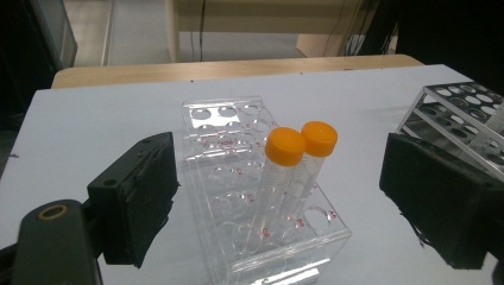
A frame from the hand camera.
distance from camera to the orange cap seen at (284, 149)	13.3 cm
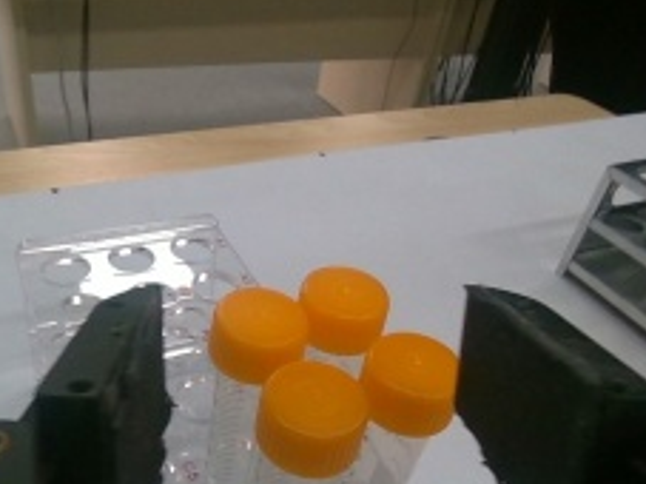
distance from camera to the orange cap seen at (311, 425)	11.2 cm
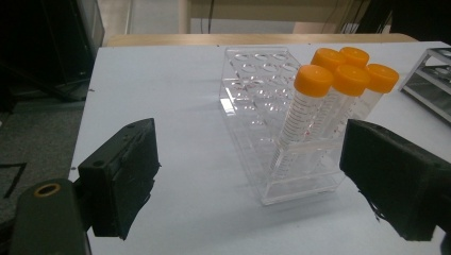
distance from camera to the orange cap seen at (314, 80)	13.1 cm
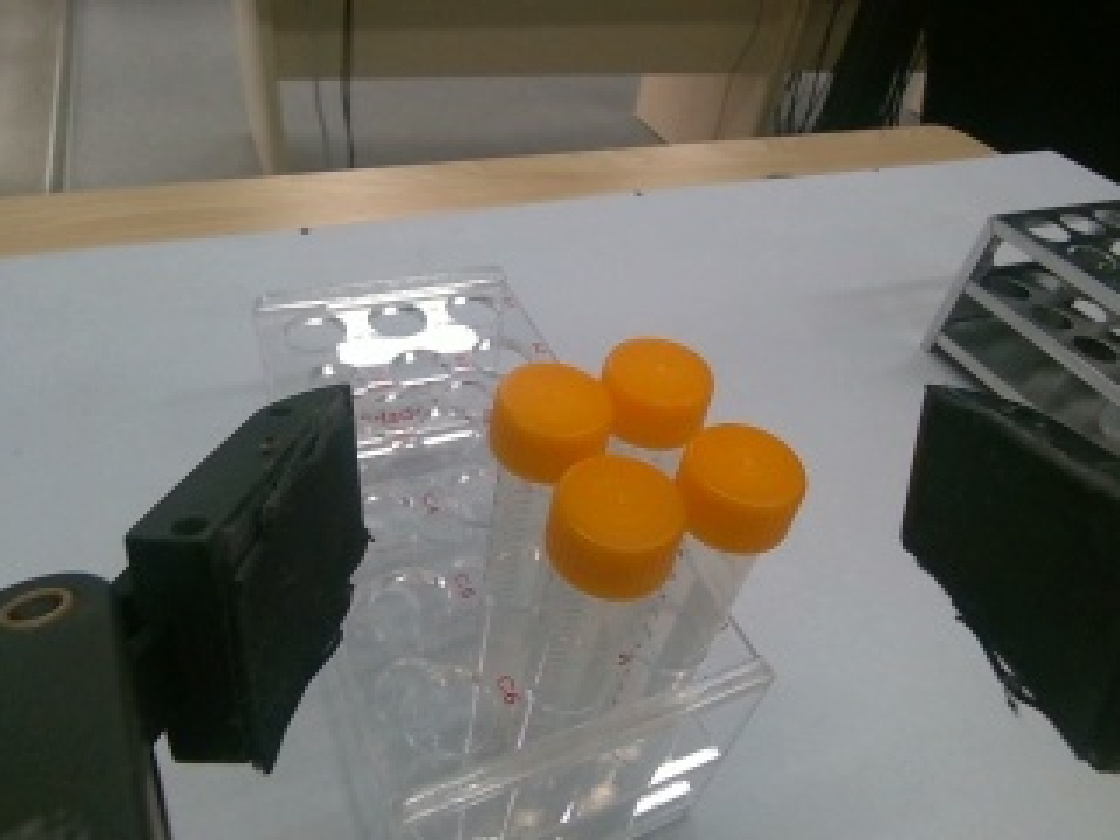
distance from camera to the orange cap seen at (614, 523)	11.3 cm
